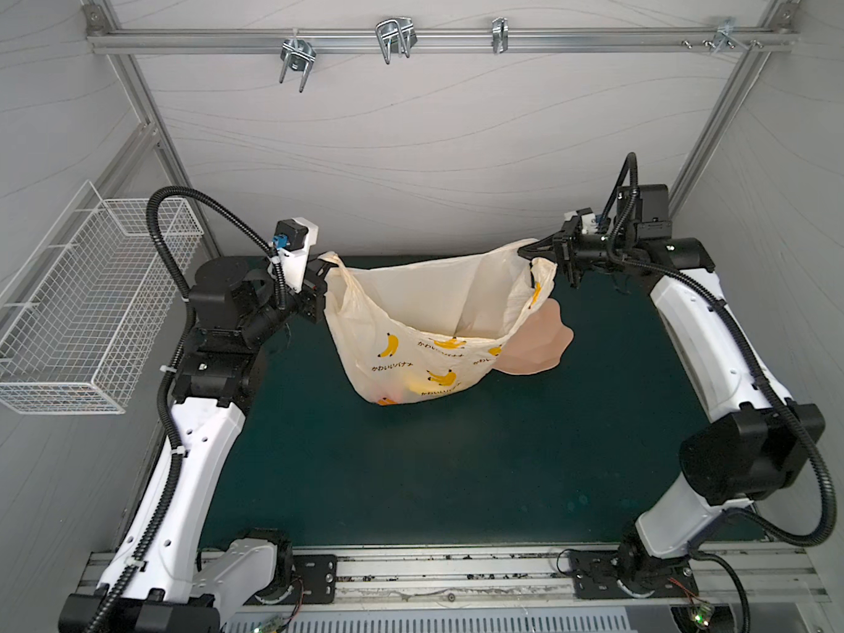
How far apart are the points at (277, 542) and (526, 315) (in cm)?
50.8
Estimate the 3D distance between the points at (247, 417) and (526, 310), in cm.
44.3
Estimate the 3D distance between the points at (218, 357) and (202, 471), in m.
0.125
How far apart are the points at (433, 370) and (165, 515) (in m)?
0.515
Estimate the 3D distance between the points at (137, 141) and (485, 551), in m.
1.020
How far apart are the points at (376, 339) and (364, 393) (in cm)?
13.1
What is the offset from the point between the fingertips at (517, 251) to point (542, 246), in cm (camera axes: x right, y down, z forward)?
3.8, -0.7, -1.6
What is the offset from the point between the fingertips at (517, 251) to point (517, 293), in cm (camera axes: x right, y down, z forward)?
0.3, 7.0, 1.4
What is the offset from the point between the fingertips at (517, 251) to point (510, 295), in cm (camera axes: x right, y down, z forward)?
-0.9, 7.5, 1.5
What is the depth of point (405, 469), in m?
0.901
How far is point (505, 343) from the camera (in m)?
0.757
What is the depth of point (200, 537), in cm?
44.2
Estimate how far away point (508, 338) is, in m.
0.747
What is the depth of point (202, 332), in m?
0.517
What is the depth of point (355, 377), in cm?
80.9
